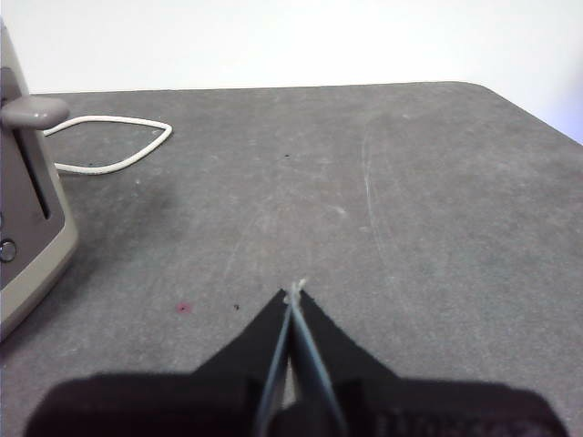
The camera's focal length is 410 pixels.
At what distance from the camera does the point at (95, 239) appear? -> 35.2cm.
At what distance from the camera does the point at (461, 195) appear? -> 41.9cm.
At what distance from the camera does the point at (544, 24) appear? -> 70.4cm.
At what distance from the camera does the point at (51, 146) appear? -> 51.3cm.
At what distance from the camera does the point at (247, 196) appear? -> 41.5cm.
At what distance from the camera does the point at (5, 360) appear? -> 25.0cm.
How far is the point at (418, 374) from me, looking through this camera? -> 24.4cm.
